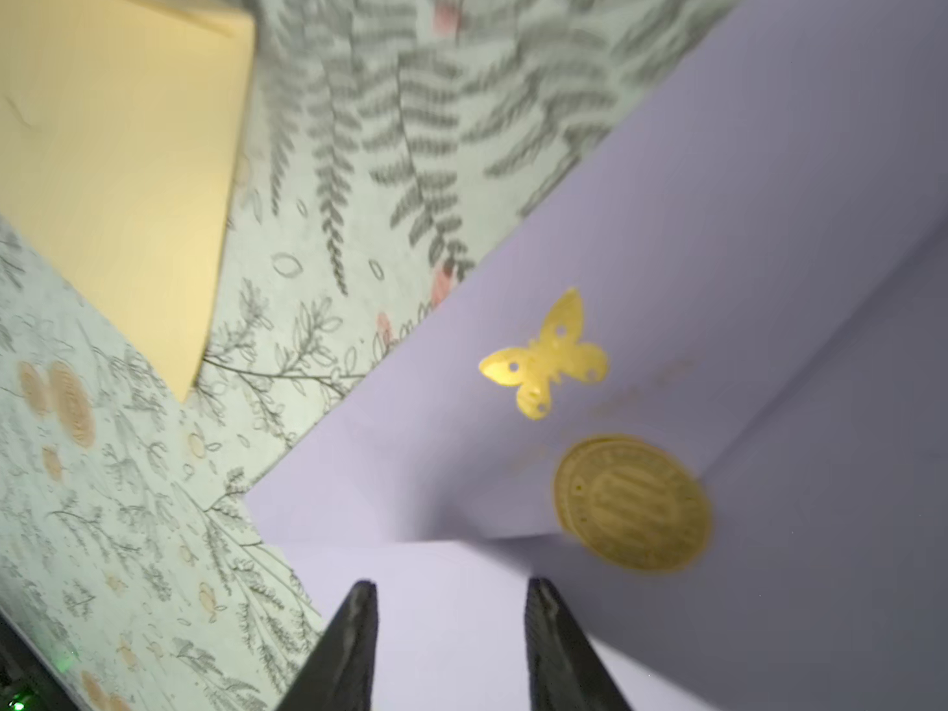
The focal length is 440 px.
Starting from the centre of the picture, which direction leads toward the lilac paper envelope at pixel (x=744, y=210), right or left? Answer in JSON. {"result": "right"}
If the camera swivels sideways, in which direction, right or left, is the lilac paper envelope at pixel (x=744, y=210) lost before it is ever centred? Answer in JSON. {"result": "left"}
